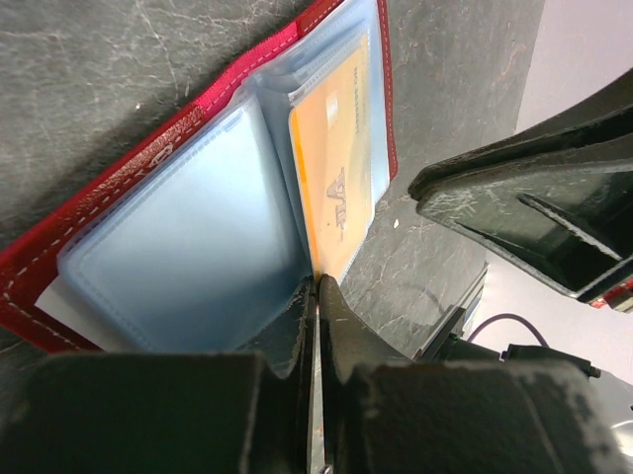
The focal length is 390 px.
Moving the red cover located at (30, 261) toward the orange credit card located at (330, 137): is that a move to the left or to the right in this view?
right

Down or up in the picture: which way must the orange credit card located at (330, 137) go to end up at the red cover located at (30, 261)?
down

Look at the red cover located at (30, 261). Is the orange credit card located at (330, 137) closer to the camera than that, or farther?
farther

